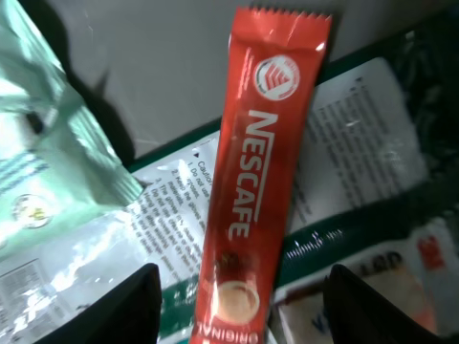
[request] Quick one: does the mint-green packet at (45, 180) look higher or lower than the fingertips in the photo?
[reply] higher
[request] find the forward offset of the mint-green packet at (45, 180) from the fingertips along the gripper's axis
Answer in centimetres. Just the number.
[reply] 2.4
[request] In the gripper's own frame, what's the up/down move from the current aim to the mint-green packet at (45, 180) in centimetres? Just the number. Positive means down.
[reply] -2.2
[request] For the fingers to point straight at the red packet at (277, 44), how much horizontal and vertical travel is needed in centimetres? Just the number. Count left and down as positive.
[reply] [-1.4, -6.5]
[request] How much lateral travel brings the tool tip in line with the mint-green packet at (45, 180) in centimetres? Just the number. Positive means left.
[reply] 6.7
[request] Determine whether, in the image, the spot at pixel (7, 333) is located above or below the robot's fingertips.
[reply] below
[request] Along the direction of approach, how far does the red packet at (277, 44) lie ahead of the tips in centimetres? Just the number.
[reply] 4.4
